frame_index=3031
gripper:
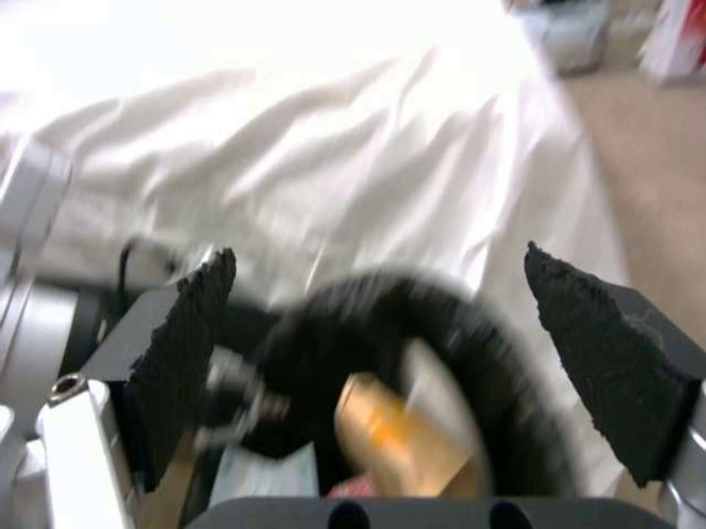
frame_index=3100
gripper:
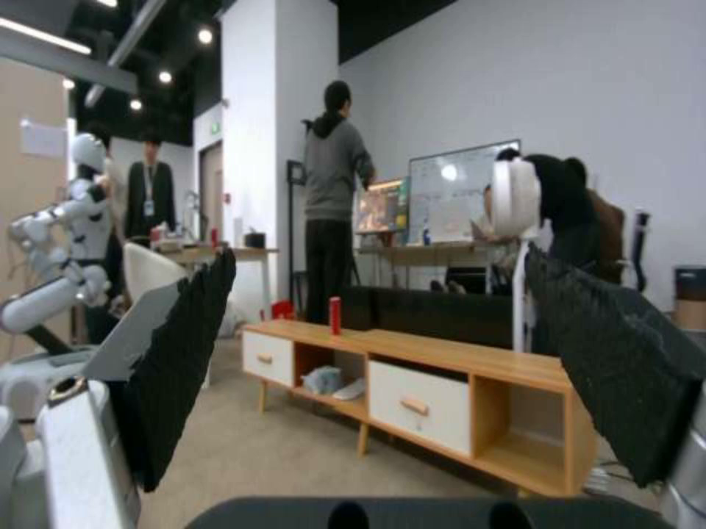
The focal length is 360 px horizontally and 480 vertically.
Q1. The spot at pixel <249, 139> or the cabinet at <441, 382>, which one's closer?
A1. cabinet at <441, 382>

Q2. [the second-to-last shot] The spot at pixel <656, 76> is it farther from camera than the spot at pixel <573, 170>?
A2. Yes.

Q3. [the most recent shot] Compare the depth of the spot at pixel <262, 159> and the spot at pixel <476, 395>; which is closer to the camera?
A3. spot at pixel <476, 395>

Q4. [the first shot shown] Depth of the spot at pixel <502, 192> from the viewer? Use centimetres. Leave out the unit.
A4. 28.5

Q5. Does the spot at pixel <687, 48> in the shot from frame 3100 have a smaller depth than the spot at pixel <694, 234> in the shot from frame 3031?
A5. No.

